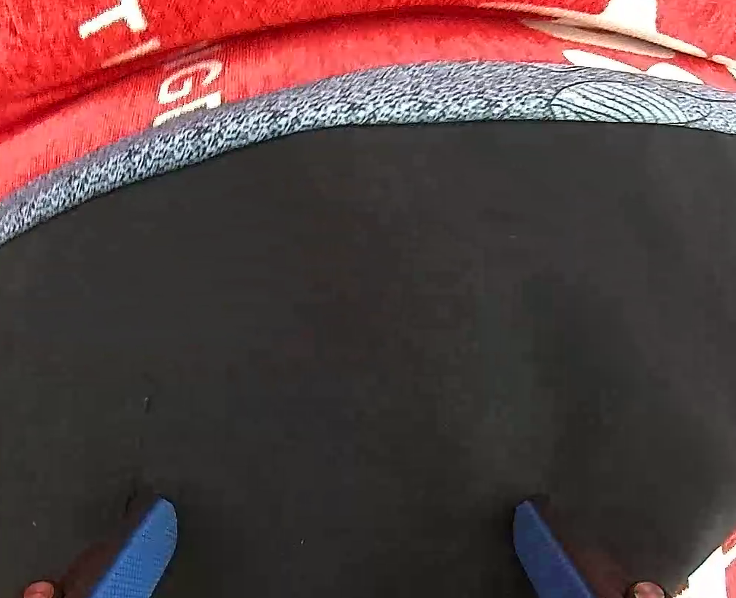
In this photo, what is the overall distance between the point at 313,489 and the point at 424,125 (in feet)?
0.434

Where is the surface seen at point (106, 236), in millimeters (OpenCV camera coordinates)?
(-97, -27, 147)

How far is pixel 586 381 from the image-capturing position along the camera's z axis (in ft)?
0.410

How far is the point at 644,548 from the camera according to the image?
0.102 m

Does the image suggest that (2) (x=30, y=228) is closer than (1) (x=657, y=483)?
No

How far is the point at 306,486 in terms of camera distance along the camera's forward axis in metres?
0.114

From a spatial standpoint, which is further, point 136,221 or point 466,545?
point 136,221

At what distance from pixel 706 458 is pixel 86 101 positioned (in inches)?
12.36

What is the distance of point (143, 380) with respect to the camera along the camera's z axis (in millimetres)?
127

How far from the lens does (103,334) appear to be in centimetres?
13.3

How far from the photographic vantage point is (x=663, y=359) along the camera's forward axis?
128 millimetres

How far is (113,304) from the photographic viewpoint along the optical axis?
0.450ft

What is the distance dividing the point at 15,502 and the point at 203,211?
12.6 cm

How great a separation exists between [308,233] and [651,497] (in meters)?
0.139

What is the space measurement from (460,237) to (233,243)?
74mm

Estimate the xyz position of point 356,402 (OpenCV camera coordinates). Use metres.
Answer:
(-0.003, 0.029, 0.123)

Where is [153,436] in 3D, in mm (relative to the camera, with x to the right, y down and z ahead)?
(-65, 40, 120)

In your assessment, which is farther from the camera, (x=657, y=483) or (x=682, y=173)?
(x=682, y=173)

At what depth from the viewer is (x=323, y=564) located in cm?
10.5

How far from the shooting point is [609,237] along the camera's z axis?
0.145 m
